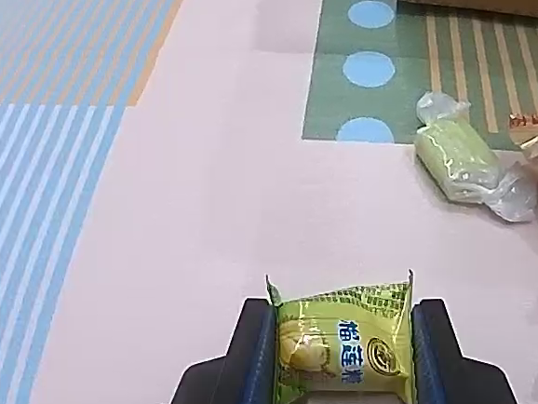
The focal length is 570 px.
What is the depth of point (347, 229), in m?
0.150
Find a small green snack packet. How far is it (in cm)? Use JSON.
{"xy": [341, 354], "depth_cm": 11.0}
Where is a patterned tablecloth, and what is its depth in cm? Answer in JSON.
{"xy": [24, 98], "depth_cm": 18.1}
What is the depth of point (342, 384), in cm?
11.2
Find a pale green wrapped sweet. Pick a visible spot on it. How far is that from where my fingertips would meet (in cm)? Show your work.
Where the fingertips would meet: pixel (342, 320), depth ≈ 13.1 cm
Pale green wrapped sweet: pixel (462, 163), depth ≈ 15.3 cm
Forward = object depth - fingertip depth = 15.3 - 13.1 = 2.2 cm
Right of the fingertips ≈ 3.2 cm
Down from the fingertips ≈ -3.7 cm
Total distance = √(forward² + right² + down²) = √(2.2² + 3.2² + (-3.7)²) = 5.4 cm
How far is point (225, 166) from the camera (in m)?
0.163
